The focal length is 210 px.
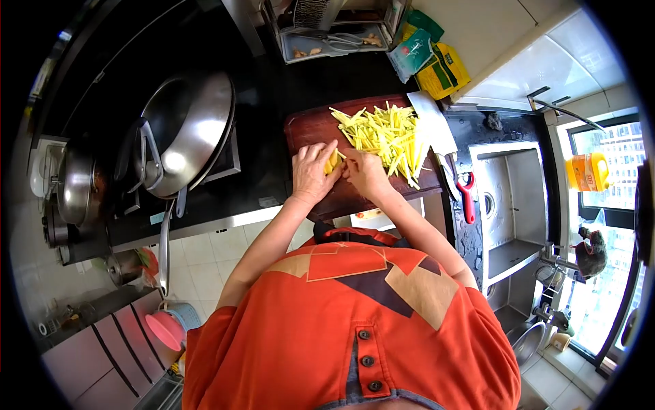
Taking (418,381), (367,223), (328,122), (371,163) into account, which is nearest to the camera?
(418,381)

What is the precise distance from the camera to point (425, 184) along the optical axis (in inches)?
17.99

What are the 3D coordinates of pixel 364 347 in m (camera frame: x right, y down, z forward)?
(0.035, 0.136, 0.180)

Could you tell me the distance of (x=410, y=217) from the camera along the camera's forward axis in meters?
0.346

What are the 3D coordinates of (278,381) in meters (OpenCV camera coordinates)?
(-0.049, 0.159, 0.147)

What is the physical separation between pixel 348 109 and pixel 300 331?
17.84 inches

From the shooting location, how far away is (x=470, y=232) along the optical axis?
1.625 ft

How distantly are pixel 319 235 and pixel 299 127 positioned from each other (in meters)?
0.258

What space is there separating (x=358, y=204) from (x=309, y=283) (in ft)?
0.872

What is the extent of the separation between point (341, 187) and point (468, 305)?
0.348 m

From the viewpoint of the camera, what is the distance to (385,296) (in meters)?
0.224

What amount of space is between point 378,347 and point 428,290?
89mm

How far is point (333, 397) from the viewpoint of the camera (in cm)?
13.4

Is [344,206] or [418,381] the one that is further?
[344,206]

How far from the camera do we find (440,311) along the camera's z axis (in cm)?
19.6

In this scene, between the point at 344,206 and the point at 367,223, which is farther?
the point at 367,223

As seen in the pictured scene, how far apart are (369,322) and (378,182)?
0.237 m

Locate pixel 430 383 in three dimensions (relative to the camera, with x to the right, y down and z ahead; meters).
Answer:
(0.094, 0.161, 0.132)

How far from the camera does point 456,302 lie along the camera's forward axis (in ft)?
0.679

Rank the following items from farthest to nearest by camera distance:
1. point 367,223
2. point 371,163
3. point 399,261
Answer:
1. point 367,223
2. point 371,163
3. point 399,261

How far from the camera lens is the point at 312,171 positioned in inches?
15.91

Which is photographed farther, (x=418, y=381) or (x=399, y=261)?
(x=399, y=261)

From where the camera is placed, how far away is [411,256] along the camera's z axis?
265 millimetres
